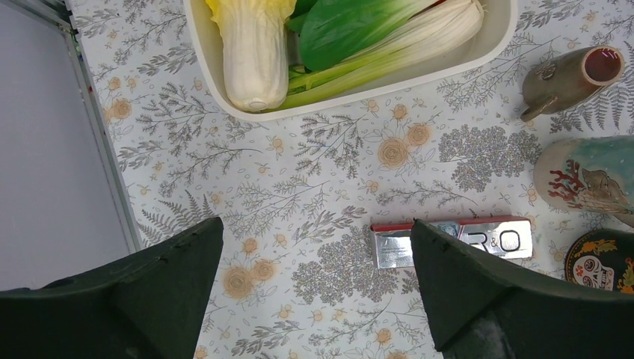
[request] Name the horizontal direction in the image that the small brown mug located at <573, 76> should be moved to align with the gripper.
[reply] left
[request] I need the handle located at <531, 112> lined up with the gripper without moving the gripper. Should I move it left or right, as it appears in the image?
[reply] left
